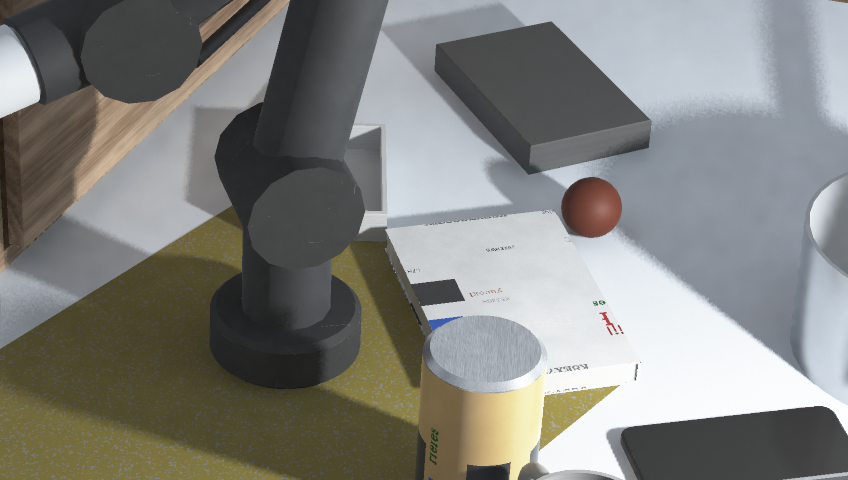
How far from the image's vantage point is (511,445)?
1509 mm

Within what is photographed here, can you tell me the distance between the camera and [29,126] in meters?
1.691

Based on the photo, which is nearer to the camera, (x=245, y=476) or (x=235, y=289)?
(x=245, y=476)

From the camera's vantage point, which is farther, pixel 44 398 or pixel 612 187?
pixel 612 187

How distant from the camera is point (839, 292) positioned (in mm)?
1626

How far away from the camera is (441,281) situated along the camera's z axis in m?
1.724

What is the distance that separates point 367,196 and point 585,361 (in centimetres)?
25.0

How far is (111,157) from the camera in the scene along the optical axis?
181.6 centimetres

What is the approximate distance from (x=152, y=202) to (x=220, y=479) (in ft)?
1.016

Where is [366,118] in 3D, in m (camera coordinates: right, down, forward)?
(-0.043, -0.091, 1.923)

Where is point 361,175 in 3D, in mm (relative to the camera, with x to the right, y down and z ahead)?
(-45, -47, 1852)

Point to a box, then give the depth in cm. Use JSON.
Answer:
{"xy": [542, 97], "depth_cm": 191.3}

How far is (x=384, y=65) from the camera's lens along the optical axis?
1989mm

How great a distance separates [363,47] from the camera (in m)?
1.540

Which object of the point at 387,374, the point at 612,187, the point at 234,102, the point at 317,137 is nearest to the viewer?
the point at 317,137

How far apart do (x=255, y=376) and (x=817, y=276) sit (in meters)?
0.367

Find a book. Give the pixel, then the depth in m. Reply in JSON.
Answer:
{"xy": [518, 288], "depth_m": 1.722}

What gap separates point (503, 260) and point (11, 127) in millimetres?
344

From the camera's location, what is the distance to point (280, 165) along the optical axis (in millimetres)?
1565
